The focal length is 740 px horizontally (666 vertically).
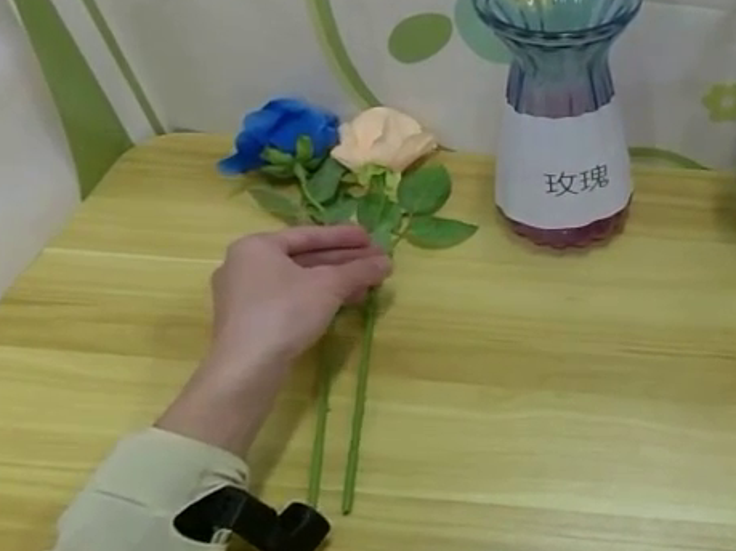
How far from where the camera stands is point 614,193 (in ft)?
1.67

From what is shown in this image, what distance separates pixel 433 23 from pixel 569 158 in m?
0.18

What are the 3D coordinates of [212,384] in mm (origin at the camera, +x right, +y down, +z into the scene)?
(-73, 59, 433)

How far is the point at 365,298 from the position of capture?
1.853 feet

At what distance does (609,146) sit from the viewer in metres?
0.47

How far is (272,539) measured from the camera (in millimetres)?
430

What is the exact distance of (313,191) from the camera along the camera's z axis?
64.9cm

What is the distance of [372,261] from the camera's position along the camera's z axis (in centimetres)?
51.5

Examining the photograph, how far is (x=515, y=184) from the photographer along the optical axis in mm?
508

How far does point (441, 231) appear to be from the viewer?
1.951 feet

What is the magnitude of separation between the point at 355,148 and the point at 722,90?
299 mm

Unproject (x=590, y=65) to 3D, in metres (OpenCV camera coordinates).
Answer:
(0.129, -0.142, 0.429)

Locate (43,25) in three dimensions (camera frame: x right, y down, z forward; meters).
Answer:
(-0.224, -0.205, 0.623)

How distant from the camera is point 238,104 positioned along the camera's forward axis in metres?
0.69

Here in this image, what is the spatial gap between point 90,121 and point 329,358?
12.74 inches
